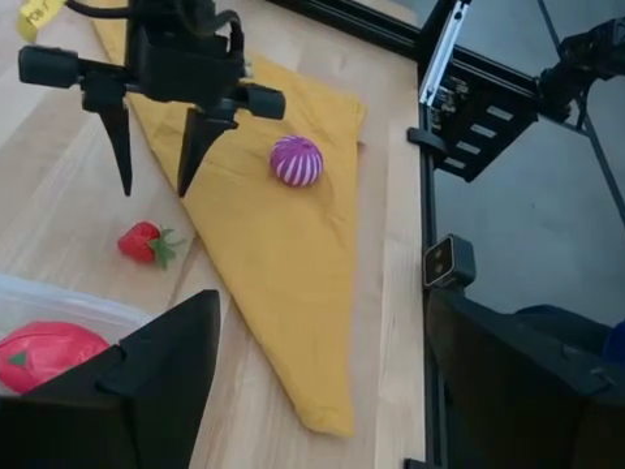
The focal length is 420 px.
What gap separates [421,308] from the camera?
1.383 ft

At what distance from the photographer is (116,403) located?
0.06 meters

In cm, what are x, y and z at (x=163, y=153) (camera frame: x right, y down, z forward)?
(-14.8, -8.0, 40.9)

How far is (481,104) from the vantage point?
0.74 m

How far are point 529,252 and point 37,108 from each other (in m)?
1.91

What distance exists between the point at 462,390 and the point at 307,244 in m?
0.32

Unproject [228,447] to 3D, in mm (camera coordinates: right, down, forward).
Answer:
(-59, 149, 289)

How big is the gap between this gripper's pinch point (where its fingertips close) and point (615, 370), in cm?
6.0

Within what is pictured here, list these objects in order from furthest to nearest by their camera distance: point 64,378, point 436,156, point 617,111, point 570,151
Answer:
point 617,111 > point 570,151 > point 436,156 > point 64,378

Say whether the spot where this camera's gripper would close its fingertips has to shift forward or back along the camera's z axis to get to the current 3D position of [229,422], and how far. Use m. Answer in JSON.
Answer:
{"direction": "forward", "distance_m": 0.189}

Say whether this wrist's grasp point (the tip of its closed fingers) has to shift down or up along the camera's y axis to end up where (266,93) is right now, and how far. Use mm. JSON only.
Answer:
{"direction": "up", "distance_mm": 128}

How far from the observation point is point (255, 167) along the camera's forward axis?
44.1cm

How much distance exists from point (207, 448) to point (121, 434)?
10.32 inches

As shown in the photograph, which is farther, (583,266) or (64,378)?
(583,266)

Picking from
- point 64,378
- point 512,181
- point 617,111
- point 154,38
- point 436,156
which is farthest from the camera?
point 617,111

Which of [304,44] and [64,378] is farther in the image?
[304,44]

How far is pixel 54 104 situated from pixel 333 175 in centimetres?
29.6

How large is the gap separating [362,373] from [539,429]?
0.30 m

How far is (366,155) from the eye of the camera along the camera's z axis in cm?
52.5

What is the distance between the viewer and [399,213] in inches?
19.23

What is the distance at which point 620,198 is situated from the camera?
2.39 m

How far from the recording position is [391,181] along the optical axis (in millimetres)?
515

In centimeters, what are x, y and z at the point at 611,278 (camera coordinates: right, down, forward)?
(134.7, 19.7, 195.9)

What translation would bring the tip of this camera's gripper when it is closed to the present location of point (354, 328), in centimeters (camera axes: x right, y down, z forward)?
(3.3, 6.5, 27.1)

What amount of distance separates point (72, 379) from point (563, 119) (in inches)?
34.32

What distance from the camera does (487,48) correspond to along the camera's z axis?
2.70m

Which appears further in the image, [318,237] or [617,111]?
[617,111]
